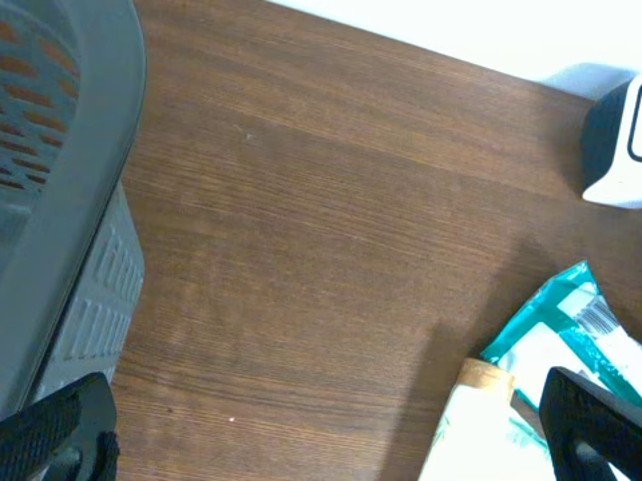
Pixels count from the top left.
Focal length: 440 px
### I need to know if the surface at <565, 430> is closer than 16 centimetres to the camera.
Yes

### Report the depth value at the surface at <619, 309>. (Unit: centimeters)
46.8 centimetres

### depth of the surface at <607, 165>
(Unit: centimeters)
45.4 centimetres

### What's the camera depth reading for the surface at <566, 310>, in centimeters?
41.4 centimetres

